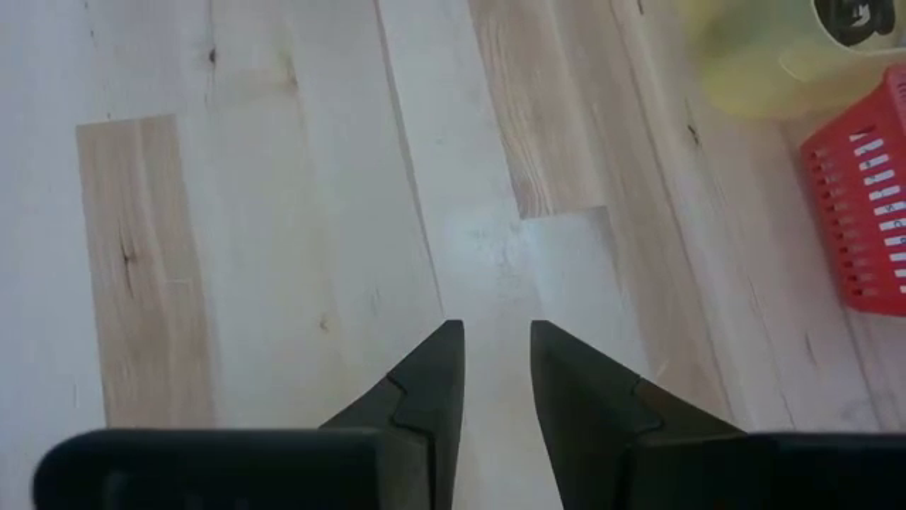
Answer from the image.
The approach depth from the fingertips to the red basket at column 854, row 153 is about 4.4in.
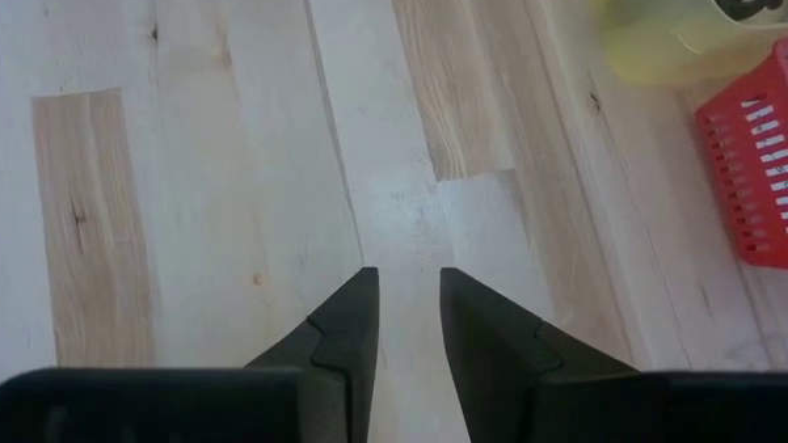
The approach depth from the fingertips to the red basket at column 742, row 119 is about 4.4in.
